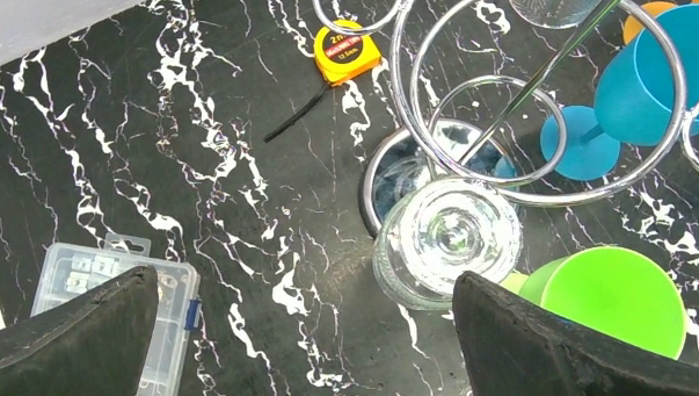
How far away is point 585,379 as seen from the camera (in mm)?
80

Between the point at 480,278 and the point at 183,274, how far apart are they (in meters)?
0.340

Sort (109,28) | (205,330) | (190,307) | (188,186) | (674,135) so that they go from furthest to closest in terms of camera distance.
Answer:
(109,28) > (188,186) > (205,330) > (190,307) > (674,135)

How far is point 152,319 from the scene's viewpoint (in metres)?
0.143

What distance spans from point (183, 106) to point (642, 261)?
16.24 inches

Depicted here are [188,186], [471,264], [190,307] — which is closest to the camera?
[471,264]

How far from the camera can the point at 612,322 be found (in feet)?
1.075

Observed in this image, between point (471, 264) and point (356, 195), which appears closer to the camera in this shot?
point (471, 264)

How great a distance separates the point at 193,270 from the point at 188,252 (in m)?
0.043

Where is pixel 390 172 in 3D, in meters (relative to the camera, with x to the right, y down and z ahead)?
(0.036, -0.023, 0.470)

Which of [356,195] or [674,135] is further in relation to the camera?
[356,195]

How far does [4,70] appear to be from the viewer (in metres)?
0.504

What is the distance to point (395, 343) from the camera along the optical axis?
452mm

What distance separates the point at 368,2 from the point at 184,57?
19.8 centimetres

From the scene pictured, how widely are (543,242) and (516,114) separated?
0.127 metres

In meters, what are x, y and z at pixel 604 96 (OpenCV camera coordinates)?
(0.186, -0.073, 0.383)

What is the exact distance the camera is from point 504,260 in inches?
9.06

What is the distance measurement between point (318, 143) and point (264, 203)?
7.9 centimetres

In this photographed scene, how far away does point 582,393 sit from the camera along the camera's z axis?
0.081 metres

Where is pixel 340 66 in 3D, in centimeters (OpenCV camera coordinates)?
(-1.0, -12.6, 49.2)

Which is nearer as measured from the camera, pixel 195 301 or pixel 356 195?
pixel 195 301

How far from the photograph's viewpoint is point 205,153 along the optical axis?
0.488 m

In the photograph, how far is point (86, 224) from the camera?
469 mm
